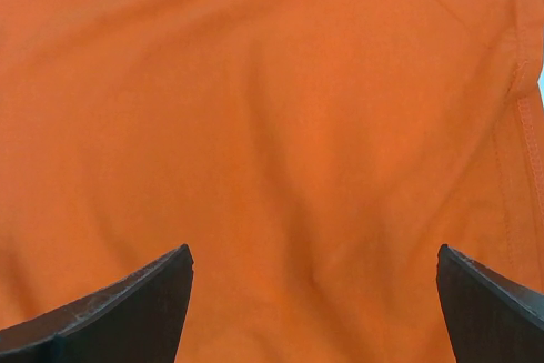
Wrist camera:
The distance from the fingertips to the orange cloth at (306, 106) is 0.15 meters.
